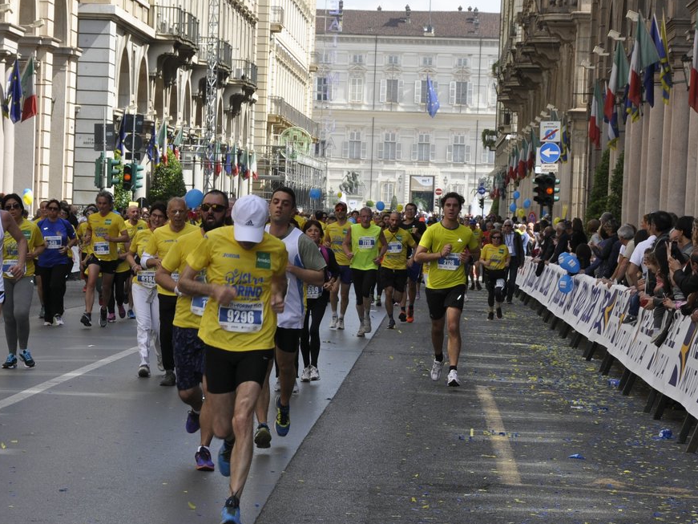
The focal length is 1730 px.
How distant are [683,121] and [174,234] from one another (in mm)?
19067

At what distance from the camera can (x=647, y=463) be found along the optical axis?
12352mm

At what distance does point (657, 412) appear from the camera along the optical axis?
15.2m

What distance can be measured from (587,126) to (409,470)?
38.7 meters

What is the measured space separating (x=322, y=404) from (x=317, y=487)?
4.94 metres

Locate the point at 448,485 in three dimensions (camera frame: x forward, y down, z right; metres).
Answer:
(10.79, 1.38, 0.61)

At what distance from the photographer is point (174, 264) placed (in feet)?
34.2

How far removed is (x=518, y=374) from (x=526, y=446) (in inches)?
262

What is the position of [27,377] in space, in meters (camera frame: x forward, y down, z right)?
(16.30, 1.09, -3.04)

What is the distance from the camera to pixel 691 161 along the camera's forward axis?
3178 cm

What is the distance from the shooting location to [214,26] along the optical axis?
74.3 metres

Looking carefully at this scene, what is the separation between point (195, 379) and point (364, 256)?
14654 mm

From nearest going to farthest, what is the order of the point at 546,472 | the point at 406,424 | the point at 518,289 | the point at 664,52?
the point at 546,472
the point at 406,424
the point at 664,52
the point at 518,289

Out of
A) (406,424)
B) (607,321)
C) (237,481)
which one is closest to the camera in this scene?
(237,481)

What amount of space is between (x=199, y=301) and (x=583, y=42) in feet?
138

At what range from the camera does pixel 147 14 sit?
59549 millimetres

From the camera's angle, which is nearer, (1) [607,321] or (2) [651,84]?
(1) [607,321]

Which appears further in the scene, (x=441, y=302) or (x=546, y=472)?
(x=441, y=302)

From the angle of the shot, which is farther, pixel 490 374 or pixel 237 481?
pixel 490 374

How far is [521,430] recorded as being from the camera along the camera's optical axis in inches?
549

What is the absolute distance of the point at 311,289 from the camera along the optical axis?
1737cm

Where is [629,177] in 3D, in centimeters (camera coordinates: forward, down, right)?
(4035, -194, 645)

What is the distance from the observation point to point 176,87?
2597 inches
